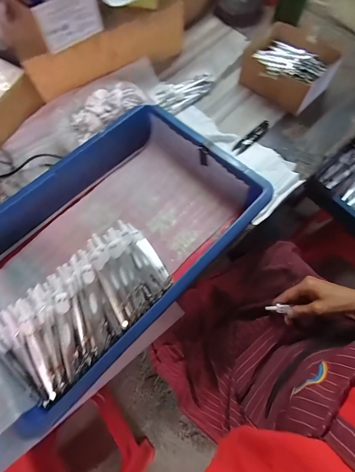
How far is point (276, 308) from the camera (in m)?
0.41
